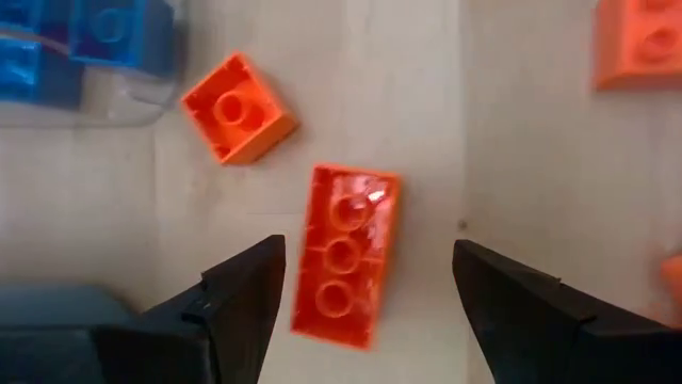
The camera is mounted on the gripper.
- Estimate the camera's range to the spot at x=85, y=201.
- 17.4cm.
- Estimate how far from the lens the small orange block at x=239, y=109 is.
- 13.8cm.
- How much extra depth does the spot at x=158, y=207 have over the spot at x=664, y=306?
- 4.1cm.
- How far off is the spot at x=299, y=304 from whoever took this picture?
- 13.4cm.
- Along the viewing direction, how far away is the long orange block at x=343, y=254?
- 13.0cm.
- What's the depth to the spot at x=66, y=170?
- 17.6cm.
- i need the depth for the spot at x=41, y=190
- 17.9cm.
